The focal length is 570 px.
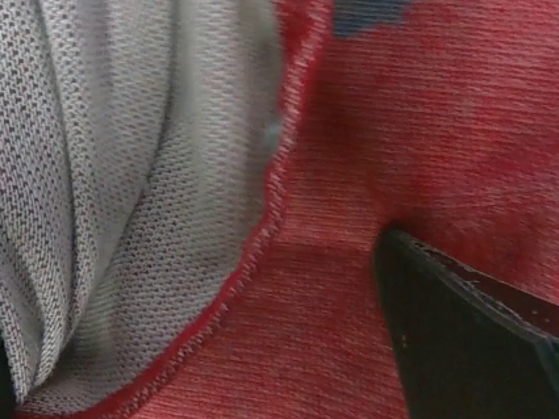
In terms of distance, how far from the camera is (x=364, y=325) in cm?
18.3

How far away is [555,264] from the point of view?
18.1 centimetres

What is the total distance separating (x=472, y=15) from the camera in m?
0.171

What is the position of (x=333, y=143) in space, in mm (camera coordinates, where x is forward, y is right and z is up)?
(178, 16, 20)

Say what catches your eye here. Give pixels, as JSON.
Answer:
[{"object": "grey band", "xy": [87, 114]}]

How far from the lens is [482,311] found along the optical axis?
0.313 feet

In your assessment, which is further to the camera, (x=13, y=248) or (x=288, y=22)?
(x=288, y=22)

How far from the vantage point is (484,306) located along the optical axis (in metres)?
0.097

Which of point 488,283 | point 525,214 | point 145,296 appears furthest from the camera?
point 525,214

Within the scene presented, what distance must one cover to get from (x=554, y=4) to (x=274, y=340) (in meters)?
0.132

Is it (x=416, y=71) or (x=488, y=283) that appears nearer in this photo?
(x=488, y=283)

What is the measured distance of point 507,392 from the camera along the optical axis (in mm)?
88

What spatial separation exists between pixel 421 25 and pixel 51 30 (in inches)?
4.22

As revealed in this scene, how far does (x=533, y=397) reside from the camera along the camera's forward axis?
0.266ft

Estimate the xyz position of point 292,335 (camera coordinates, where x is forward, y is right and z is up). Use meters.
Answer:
(0.184, 0.004, -0.040)

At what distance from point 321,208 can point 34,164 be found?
91 mm

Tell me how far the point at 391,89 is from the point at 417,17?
0.022 metres

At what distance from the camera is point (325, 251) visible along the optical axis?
18.4 cm
